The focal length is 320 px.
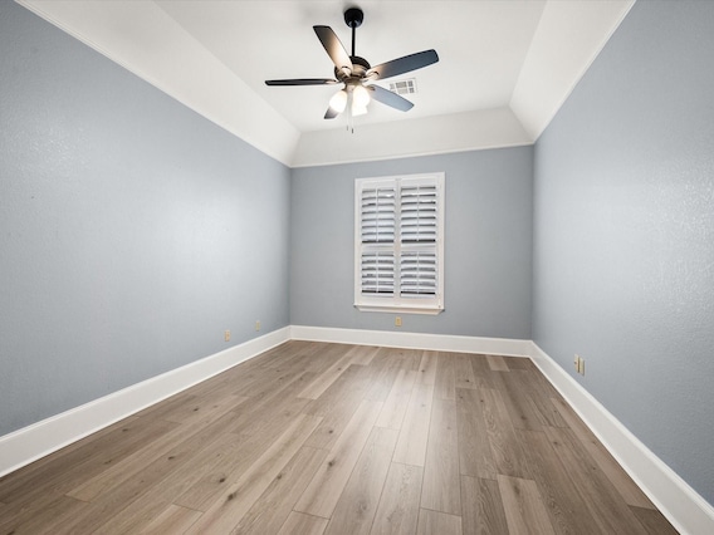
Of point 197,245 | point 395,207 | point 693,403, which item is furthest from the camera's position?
point 395,207

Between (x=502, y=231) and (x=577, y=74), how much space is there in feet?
6.07

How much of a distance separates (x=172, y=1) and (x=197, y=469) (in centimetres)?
292

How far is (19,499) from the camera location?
1.44 meters

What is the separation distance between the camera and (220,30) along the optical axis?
8.00ft

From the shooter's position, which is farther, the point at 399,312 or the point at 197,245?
the point at 399,312

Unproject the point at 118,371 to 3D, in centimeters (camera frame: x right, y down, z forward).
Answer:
(-167, 73, 223)

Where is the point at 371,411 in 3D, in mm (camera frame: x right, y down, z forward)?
(105, 1072, 2401)

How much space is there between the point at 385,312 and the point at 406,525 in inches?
122

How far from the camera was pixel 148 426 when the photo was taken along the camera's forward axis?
7.01ft

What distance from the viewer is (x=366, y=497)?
148 centimetres

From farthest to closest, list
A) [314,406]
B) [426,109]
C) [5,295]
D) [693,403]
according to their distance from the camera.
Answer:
[426,109], [314,406], [5,295], [693,403]

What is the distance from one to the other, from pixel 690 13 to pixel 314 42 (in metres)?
2.24

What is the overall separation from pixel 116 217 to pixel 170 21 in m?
1.47

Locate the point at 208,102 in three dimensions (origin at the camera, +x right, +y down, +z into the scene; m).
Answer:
(-1.40, -1.55, 3.00)

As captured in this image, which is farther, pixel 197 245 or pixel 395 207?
pixel 395 207

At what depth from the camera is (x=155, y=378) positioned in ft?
8.23

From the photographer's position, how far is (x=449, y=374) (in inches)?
127

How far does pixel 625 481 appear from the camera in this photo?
1.63m

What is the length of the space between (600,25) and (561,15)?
0.29 metres

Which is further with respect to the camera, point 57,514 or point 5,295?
point 5,295

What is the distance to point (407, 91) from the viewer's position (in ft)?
10.7

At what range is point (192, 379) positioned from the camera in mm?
2882
